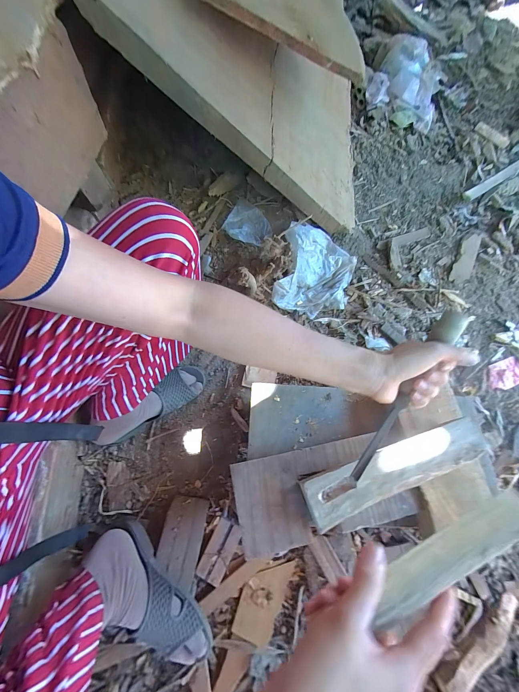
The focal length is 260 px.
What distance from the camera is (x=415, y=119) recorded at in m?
0.94

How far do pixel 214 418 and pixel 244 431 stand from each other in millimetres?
78

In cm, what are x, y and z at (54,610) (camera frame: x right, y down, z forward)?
(-26.9, 34.6, 34.4)

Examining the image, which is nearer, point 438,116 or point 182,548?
point 182,548

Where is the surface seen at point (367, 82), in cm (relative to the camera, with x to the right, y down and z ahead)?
(36.3, -89.0, 88.6)

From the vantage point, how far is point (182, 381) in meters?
0.61

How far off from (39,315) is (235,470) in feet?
1.13

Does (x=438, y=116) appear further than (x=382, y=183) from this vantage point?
Yes

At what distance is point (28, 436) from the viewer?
1.017ft

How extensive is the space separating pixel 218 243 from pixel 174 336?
535mm

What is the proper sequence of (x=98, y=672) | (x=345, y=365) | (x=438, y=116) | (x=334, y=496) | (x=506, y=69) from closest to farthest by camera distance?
(x=345, y=365) → (x=334, y=496) → (x=98, y=672) → (x=438, y=116) → (x=506, y=69)

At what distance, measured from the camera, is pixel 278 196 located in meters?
0.78

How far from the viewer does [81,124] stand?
516 millimetres

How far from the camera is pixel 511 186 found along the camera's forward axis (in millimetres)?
895

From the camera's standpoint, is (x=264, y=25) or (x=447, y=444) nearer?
(x=447, y=444)

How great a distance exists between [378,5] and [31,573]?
1.91m

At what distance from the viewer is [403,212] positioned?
844 millimetres

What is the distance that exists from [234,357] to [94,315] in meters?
0.14

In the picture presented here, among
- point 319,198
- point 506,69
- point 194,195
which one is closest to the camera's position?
point 319,198

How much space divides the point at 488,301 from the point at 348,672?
92.4 cm

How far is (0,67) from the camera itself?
0.34 metres

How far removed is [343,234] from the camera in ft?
2.54

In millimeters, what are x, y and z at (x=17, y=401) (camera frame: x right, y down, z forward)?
(-278, 63, 300)
